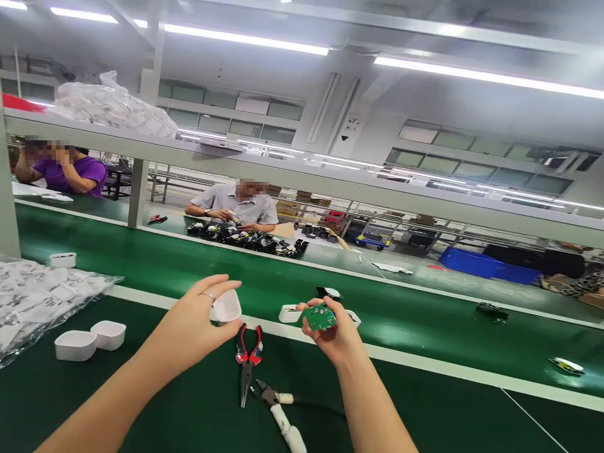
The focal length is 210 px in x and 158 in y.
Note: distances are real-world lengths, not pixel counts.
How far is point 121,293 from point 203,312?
379 mm

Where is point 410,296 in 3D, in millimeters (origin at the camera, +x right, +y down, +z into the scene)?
(398, 352, 903)

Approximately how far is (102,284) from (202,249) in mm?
464

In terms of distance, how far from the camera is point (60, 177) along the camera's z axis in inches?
41.93

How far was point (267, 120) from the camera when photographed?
16.861 ft

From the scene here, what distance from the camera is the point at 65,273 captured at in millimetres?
350

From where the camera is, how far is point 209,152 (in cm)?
34.1

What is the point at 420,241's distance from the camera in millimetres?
6917

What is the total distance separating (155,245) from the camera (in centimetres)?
82.1

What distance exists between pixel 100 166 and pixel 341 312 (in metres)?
1.75

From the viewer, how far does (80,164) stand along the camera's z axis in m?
1.04

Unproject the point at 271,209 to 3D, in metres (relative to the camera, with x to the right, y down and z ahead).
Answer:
(-0.206, -0.152, 1.367)

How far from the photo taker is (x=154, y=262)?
0.75 metres

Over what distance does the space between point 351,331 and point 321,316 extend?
4.2 cm

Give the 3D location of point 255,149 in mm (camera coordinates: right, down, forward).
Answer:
(-892, -1946, 3871)

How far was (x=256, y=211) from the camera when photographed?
128.5 cm

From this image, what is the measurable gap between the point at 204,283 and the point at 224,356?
1.348 ft
